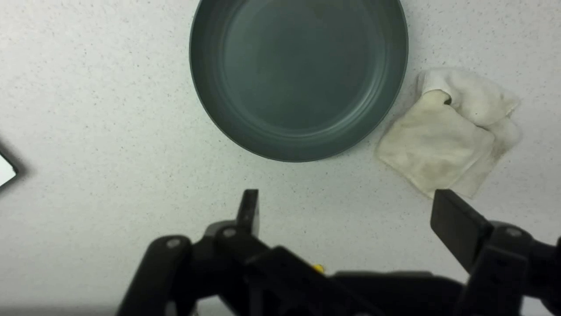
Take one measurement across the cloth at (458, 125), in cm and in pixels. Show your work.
True span ≈ 17.3 cm
Edge pixels: (419, 191), (487, 78)
Apparent span = √((487 − 419)² + (191 − 78)²) = 132 px
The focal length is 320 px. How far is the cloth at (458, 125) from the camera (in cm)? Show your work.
Distance = focal length × true span / apparent span = 320 × 17.3 / 132 = 41.9 cm
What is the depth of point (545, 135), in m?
0.444
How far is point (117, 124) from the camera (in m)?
0.443
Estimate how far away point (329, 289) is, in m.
0.080
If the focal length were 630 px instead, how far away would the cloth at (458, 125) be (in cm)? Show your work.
Distance = focal length × true span / apparent span = 630 × 17.3 / 132 = 82.6 cm
